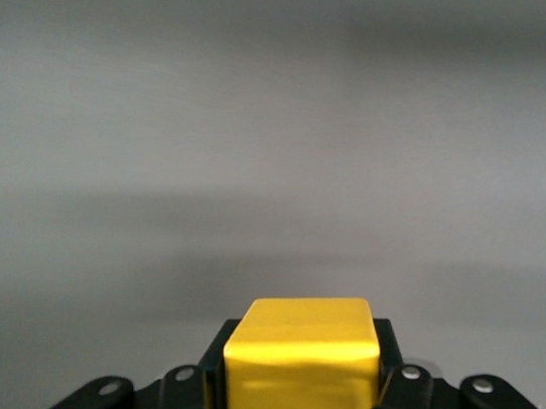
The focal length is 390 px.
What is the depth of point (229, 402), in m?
0.130
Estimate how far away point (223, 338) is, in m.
0.140
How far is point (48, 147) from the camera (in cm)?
30.8
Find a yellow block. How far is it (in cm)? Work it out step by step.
Pixel: (300, 357)
Endpoints: (226, 372), (378, 372)
Size in pixels = 378 - 226 = 152 px
Physical size ≈ 5.0 cm
Depth = focal length * physical size / size in pixels = 390 * 5.0 / 152 = 12.8 cm
